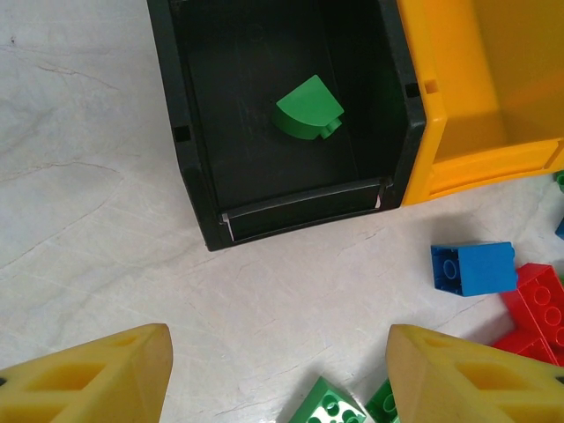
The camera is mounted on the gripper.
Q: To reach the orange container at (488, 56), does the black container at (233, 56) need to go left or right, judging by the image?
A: Right.
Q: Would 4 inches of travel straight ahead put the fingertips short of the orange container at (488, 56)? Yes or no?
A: Yes.
